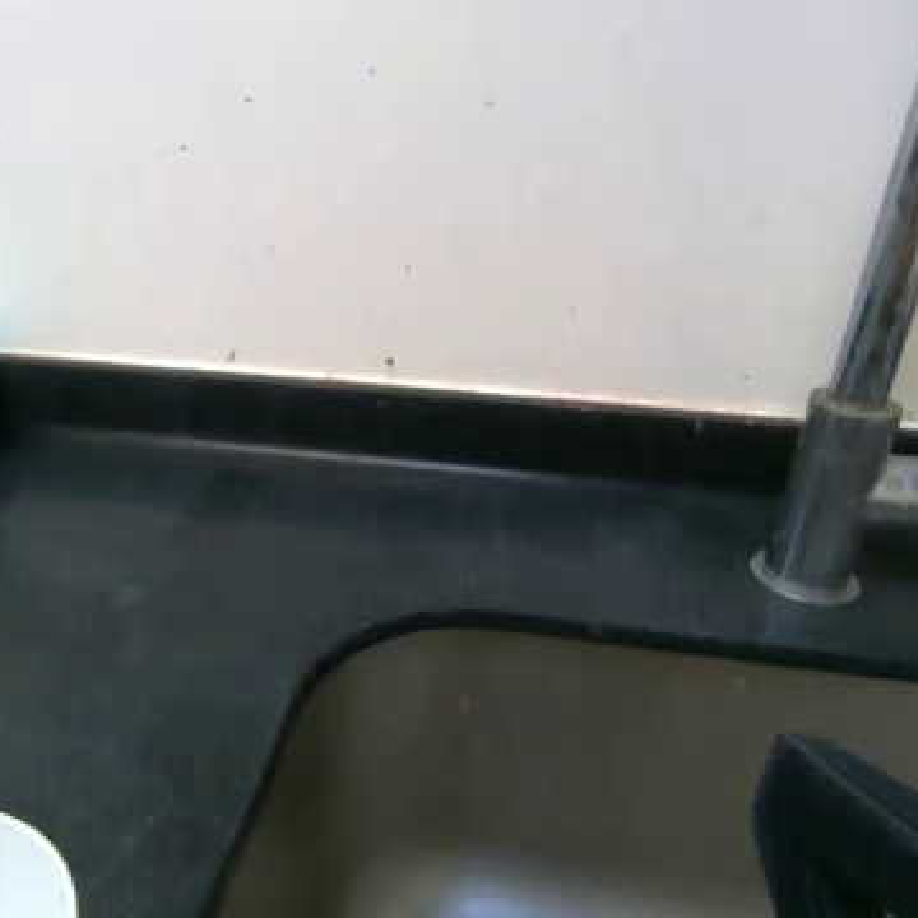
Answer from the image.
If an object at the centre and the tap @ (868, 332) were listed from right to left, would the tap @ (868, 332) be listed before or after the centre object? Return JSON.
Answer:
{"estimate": "before"}
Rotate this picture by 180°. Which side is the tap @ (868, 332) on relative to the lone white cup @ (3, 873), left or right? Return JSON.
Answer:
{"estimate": "left"}
